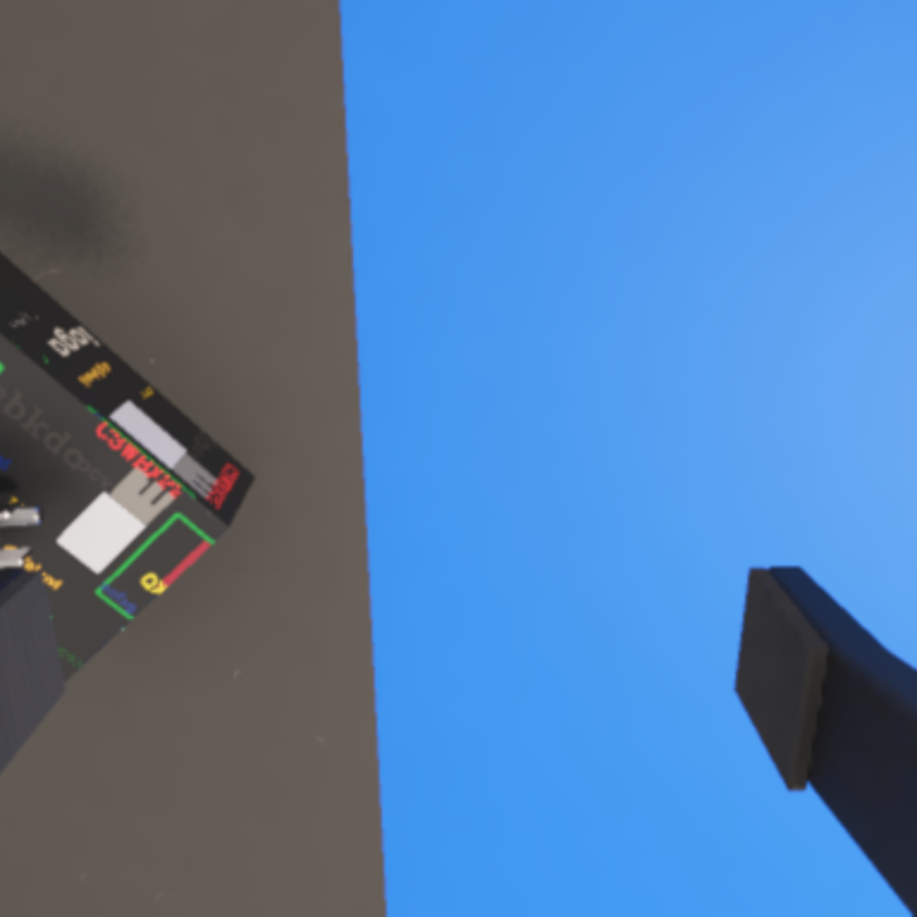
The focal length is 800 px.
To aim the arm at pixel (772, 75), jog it 0.095 m right and 0.090 m up.
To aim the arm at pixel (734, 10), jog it 0.083 m right and 0.106 m up.
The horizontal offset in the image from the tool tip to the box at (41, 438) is 0.102 m left.
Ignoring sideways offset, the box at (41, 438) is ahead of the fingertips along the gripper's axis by 0.098 m.
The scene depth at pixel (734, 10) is 0.216 m.
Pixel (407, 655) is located 0.175 m from the end effector's fingertips.
